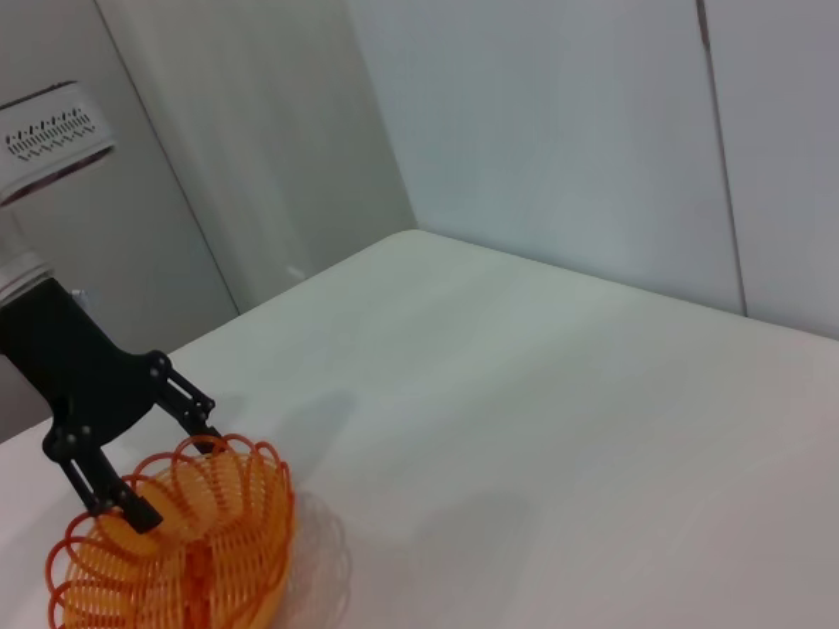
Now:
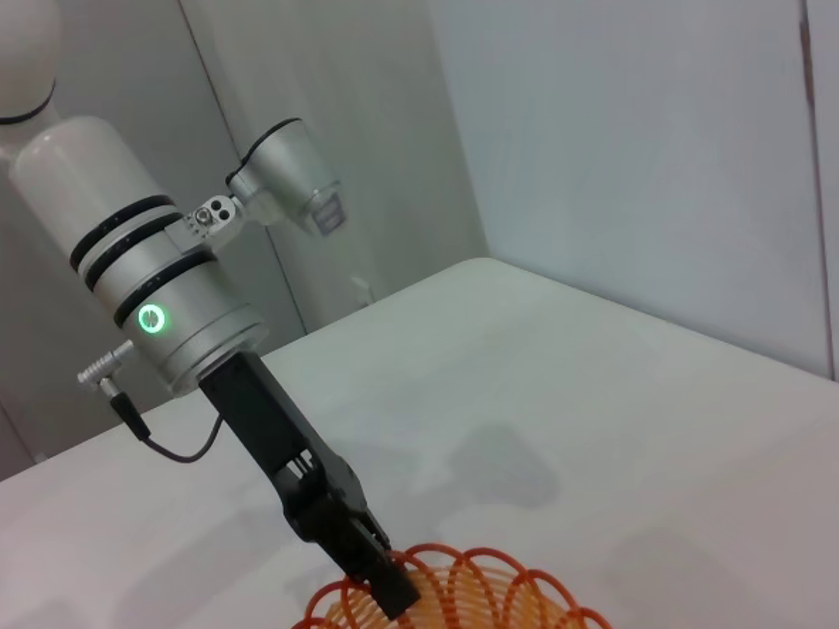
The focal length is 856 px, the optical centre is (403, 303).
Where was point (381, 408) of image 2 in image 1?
[315, 376]
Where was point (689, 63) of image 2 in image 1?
[591, 15]
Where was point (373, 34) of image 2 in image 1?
[290, 16]
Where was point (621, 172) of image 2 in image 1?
[535, 130]
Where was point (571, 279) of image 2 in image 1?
[496, 243]
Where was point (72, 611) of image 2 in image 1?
[8, 591]
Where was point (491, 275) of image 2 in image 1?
[418, 245]
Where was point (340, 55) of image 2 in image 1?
[259, 40]
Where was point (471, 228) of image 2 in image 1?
[399, 206]
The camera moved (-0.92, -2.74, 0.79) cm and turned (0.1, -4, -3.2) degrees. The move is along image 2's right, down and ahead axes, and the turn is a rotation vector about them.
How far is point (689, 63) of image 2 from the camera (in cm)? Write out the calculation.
Same point in image 1: (591, 15)
Lens distortion: small
Without the rotation = (591, 15) rotated by (-0.1, 4, 3.2) degrees = (671, 24)
Disparity in y = 24 - 63 = -39 px
Pixels from centre = 24 - 303 = -279 px
Depth = (focal length * move down - pixels from centre * move ahead) / disparity = (856 * (-2.74) - (-279) * 0.79) / (-39) = (-2345.44 - (-220.41)) / (-39) = -2125.03 / (-39) = 54.5 cm
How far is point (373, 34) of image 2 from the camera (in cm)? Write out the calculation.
Same point in image 1: (290, 16)
Lens distortion: small
Without the rotation = (290, 16) rotated by (-0.1, 4, 3.2) degrees = (366, 15)
Disparity in y = 15 - 34 = -19 px
Pixels from centre = 15 - 303 = -288 px
Depth = (focal length * move down - pixels from centre * move ahead) / disparity = (856 * (-2.74) - (-288) * 0.79) / (-19) = (-2345.44 - (-227.52)) / (-19) = -2117.92 / (-19) = 111.5 cm
